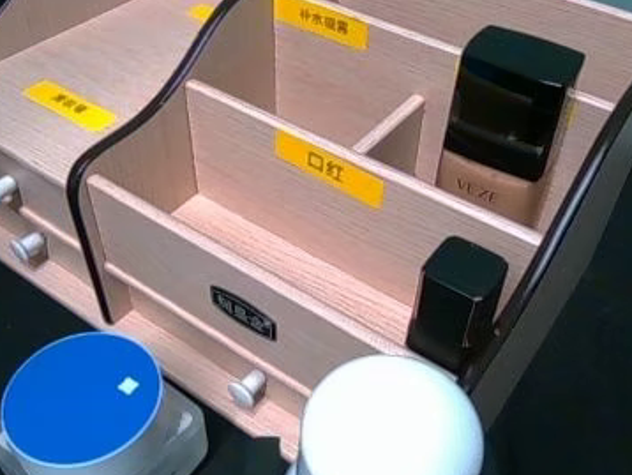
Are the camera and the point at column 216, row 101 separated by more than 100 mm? yes
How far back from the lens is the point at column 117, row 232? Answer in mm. 275 mm.
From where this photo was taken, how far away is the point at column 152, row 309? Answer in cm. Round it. Close to 31 cm.
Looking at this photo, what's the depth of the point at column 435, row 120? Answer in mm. About 297 mm.
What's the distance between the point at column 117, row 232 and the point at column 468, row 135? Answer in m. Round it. roughly 0.14 m
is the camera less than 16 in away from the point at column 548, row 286 yes
